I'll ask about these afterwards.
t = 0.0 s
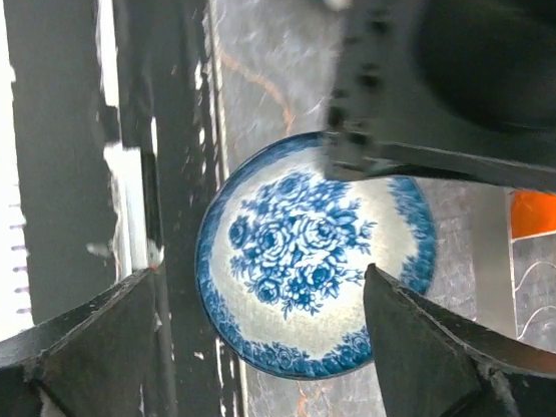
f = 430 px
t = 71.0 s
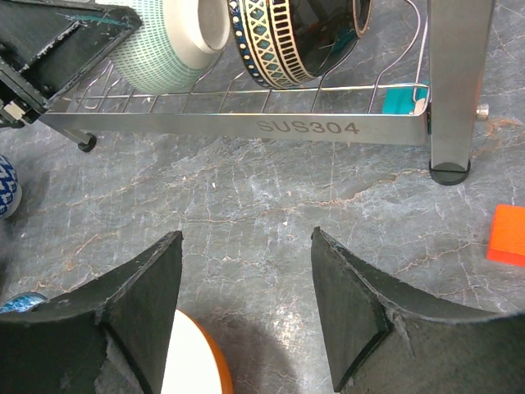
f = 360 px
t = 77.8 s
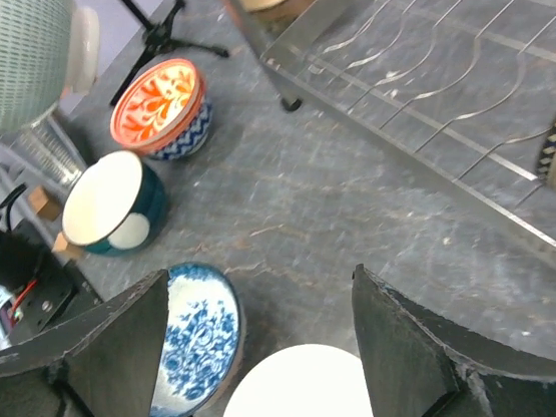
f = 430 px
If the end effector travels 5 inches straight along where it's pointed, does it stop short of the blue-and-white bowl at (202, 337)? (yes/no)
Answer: No
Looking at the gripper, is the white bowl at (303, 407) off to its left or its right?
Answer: right
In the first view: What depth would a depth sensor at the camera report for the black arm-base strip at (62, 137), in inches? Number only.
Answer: 9.1
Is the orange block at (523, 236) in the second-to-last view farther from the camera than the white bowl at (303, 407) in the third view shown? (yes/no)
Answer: No
